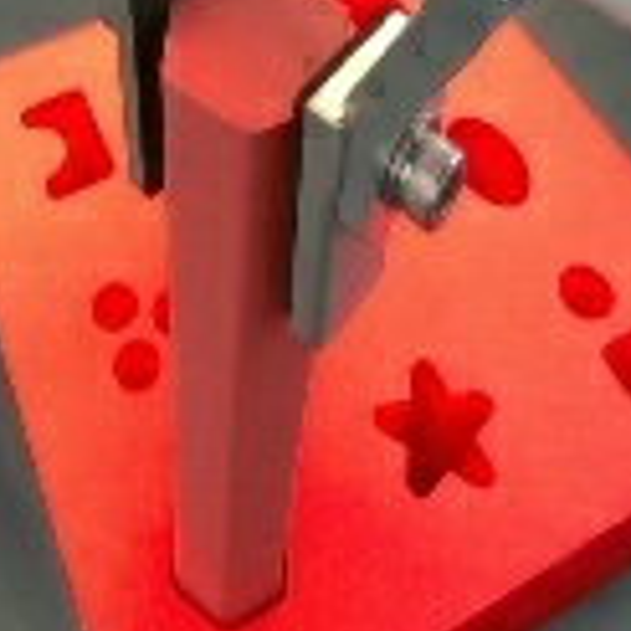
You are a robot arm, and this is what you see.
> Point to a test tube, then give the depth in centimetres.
I don't see the test tube anywhere in the frame.
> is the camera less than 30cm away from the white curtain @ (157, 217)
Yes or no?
There isn't a white curtain in this view.
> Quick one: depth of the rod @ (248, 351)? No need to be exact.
Roughly 15cm.
